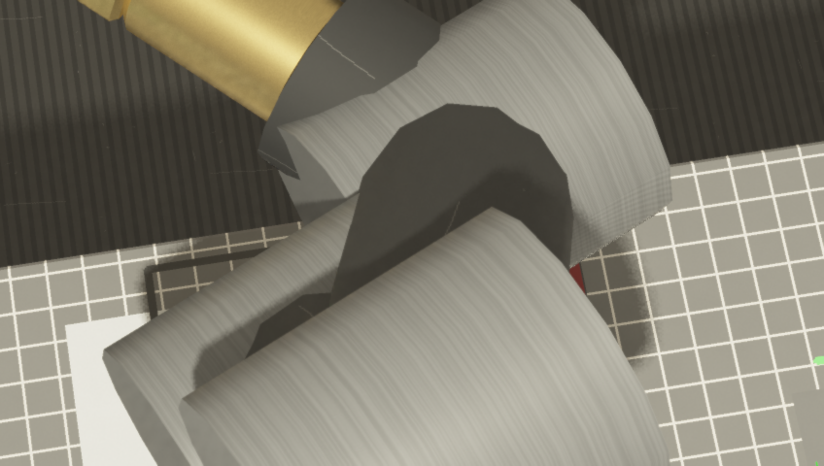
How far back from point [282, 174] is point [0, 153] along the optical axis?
116.5 cm

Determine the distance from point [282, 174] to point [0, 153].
119.8 cm

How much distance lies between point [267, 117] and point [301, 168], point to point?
3.2 cm

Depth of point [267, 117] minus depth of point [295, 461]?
25.8 cm

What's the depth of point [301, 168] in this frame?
106.5 cm

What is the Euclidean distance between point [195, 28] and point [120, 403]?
19.8 cm

